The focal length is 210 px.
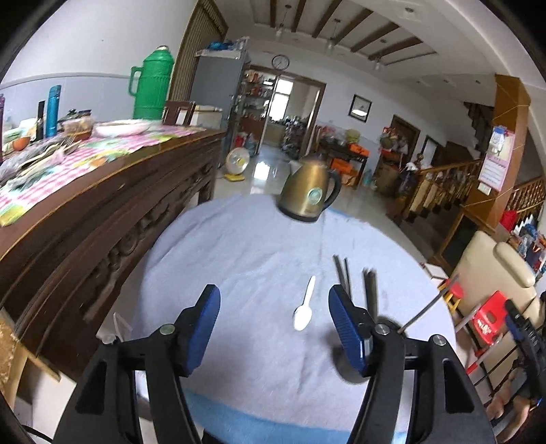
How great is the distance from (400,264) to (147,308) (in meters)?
0.778

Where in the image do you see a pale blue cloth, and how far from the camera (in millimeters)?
(259, 260), 499 millimeters

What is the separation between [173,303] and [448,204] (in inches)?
156.70

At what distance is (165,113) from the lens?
1.147 meters

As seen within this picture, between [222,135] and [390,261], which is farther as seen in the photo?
[222,135]

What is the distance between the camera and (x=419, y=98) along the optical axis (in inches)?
129.03

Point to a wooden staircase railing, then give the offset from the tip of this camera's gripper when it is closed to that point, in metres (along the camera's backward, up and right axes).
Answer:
[444, 184], offset (-2.379, 0.845, 2.834)

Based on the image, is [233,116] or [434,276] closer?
[434,276]

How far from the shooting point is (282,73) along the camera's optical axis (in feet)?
11.329

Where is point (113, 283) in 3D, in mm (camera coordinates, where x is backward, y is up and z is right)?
(-285, -86, -278)

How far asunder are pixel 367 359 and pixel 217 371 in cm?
27.2

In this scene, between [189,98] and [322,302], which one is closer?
[322,302]

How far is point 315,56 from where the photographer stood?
3170 mm

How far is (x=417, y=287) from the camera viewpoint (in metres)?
0.561

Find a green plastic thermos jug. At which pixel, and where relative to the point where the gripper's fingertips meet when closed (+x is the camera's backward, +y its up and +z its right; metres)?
(152,85), offset (-0.403, 0.581, -0.439)

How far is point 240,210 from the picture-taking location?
2.245 ft

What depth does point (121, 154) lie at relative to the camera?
296 mm

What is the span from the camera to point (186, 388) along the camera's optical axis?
21.4 cm

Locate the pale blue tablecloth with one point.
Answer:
[239,239]

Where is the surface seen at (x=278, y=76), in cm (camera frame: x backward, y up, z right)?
(-351.8, 332.4, 15.5)

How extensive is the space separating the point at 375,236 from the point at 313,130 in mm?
4052

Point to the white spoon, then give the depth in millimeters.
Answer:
(304, 307), 403 millimeters

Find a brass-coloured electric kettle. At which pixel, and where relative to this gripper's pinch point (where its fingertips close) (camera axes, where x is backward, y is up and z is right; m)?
[309, 191], offset (-0.550, 0.176, 0.126)
